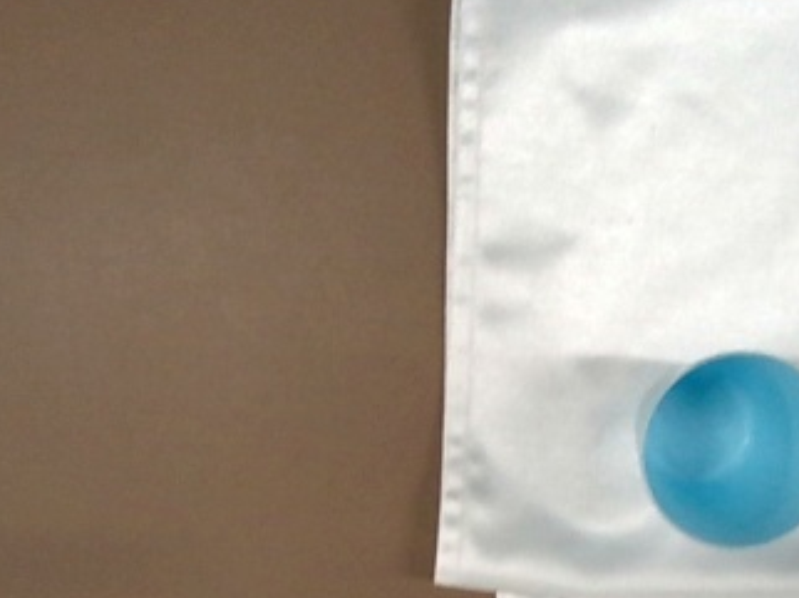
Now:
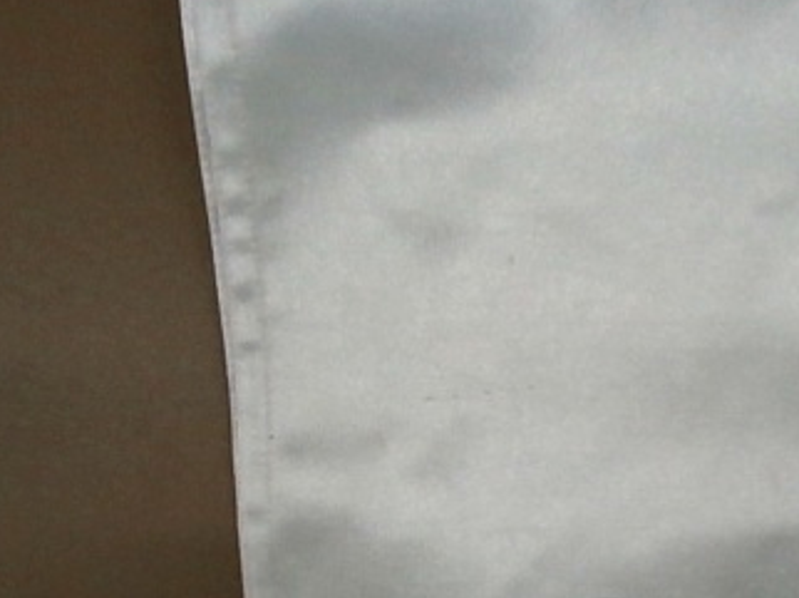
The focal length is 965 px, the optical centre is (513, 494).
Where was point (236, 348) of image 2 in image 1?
[457, 180]
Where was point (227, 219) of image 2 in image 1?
[462, 84]
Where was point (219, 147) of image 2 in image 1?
[465, 32]
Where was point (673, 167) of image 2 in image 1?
[771, 68]
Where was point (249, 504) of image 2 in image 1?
[457, 293]
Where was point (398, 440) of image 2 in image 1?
[566, 252]
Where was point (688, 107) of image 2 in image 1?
[784, 26]
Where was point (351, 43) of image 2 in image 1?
out of view
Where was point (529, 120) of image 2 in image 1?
[675, 28]
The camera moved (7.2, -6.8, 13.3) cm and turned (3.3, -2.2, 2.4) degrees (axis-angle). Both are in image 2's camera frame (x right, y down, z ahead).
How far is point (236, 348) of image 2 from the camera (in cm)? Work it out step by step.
In image 1: (457, 180)
Lens distortion: small
With the camera's turn undone = (457, 180) rotated by (-3.3, 2.2, -2.4) degrees = (483, 243)
Shift in x = 483 - 236 = 247 px
Pixels from centre = 483 - 513 = -30 px
Depth = (focal length * move right - pixels from centre * move ahead) / shift = (965 * 7.2 - (-30) * 13.3) / 247 = (6948 - (-399)) / 247 = 7347 / 247 = 29.7 cm
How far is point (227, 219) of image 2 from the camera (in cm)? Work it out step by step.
In image 1: (462, 84)
Lens distortion: small
With the camera's turn undone = (462, 84) rotated by (-3.3, 2.2, -2.4) degrees = (484, 150)
Shift in x = 484 - 227 = 257 px
Pixels from centre = 484 - 513 = -29 px
Depth = (focal length * move right - pixels from centre * move ahead) / shift = (965 * 7.2 - (-29) * 13.3) / 257 = (6948 - (-385.7)) / 257 = 7333.7 / 257 = 28.5 cm
